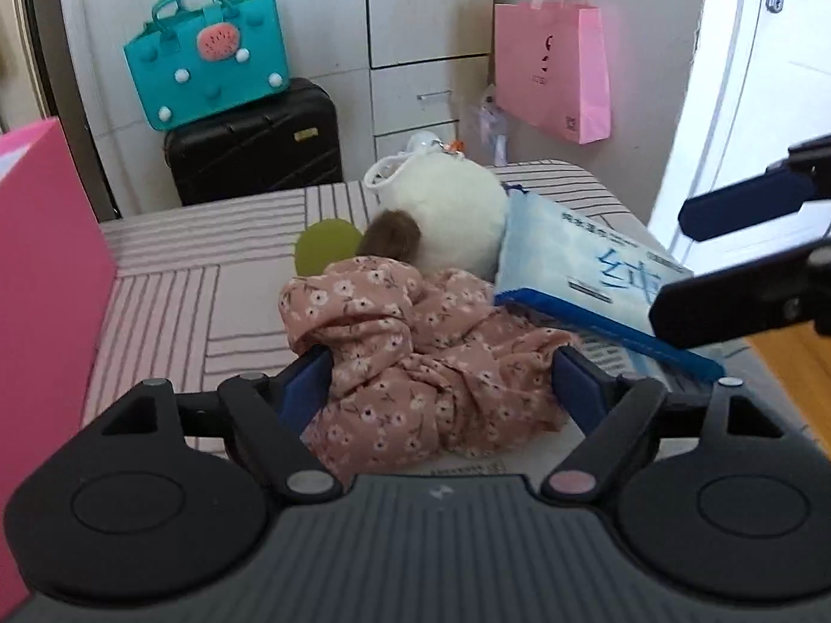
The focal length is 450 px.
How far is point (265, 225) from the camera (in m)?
0.279
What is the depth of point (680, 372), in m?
0.188
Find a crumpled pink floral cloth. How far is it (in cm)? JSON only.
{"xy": [424, 359], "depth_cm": 13.9}
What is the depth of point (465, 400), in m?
0.134
